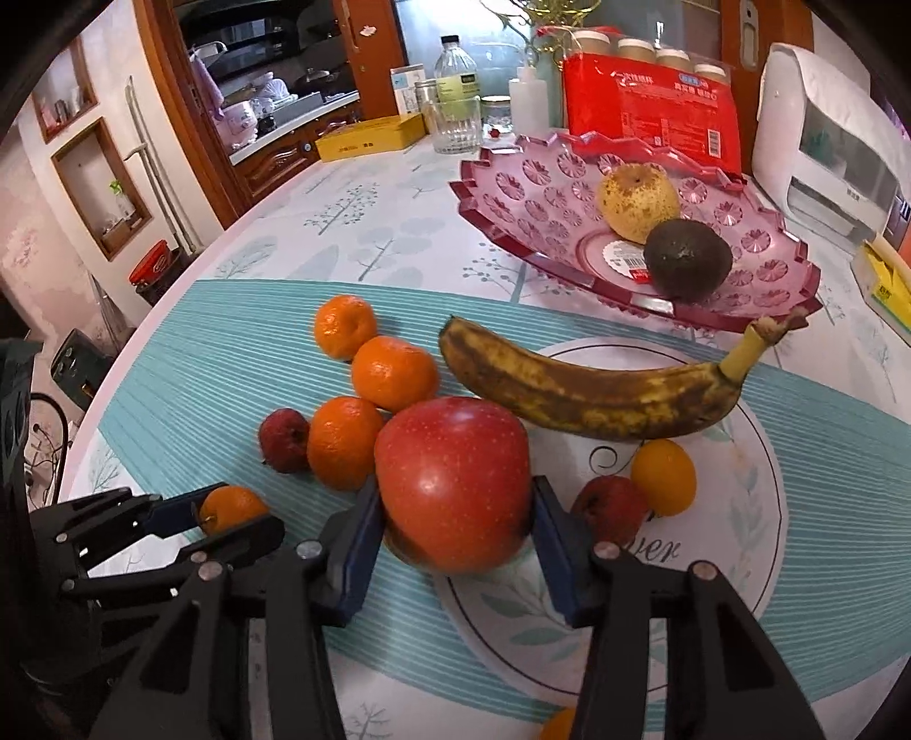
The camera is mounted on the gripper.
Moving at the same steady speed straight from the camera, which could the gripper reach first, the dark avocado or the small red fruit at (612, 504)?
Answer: the small red fruit
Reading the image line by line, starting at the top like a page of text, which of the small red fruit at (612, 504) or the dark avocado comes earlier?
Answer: the dark avocado
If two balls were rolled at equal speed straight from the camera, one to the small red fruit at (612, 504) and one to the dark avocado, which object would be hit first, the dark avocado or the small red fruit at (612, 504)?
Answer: the small red fruit
